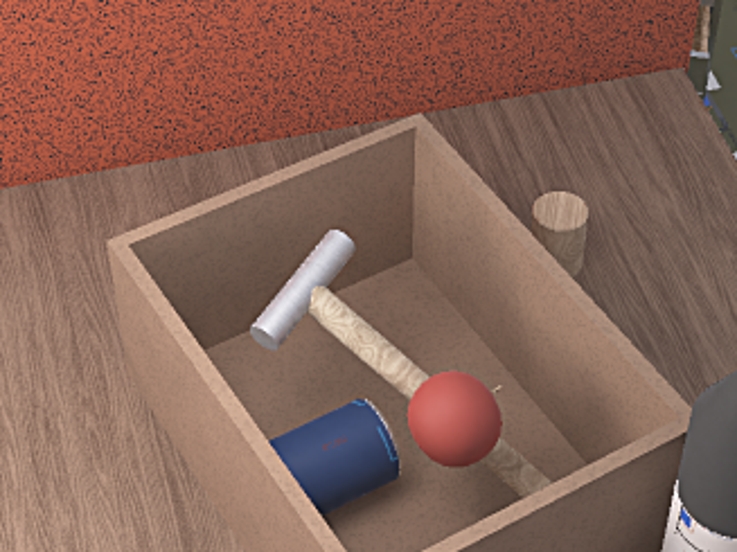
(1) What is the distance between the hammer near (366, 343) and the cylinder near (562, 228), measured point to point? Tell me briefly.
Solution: Just about 0.3 m.
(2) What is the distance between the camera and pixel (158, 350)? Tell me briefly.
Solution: Roughly 1.5 m.
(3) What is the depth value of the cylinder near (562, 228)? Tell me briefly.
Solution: 1.6 m from the camera.
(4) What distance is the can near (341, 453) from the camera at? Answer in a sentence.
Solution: It's roughly 1.4 m from the lens.
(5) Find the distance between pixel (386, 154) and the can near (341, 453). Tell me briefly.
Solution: approx 0.3 m
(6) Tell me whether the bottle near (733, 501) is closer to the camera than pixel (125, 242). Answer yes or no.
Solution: yes
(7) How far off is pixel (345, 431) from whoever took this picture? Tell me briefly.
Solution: Somewhere near 1.5 m.
